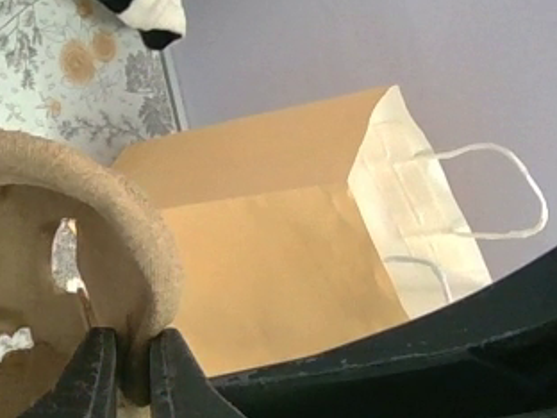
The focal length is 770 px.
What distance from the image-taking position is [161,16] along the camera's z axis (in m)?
0.706

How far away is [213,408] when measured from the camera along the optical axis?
9.8 cm

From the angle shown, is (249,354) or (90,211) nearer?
(90,211)

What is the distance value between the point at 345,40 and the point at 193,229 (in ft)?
0.916

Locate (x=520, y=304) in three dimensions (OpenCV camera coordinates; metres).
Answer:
(0.052, 0.021, 0.178)

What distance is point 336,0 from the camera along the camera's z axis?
75.2 cm

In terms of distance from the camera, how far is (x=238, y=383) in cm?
16.9

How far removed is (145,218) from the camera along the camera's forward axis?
0.128 meters

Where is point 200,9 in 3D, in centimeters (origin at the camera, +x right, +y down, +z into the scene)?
(-8.5, -21.2, 82.4)

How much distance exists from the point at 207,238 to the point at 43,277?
42.0cm

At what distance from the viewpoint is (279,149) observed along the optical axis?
55.8 cm

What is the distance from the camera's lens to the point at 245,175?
0.553 meters

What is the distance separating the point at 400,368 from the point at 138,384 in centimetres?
6.5

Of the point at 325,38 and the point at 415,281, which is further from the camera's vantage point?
the point at 325,38

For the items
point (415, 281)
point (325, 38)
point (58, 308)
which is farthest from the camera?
point (325, 38)

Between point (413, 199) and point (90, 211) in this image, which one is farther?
point (413, 199)

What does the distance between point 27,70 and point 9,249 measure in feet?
1.653

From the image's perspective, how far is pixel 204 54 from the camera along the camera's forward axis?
83.3cm

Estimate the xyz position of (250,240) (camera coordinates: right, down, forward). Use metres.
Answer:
(-0.022, 0.023, 0.558)

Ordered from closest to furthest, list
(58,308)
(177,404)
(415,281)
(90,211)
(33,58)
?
(177,404) → (90,211) → (58,308) → (415,281) → (33,58)

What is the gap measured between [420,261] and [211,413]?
0.463 meters

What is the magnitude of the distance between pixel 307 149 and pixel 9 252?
388mm

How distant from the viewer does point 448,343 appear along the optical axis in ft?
0.570
